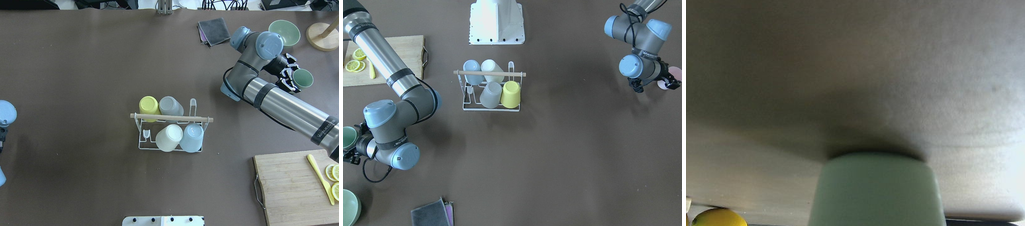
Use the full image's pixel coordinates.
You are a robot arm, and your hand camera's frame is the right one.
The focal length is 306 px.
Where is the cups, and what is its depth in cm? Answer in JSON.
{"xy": [879, 215], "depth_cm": 11.6}
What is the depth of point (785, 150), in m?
0.14
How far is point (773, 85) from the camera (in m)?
0.09
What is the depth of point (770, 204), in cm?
37.5
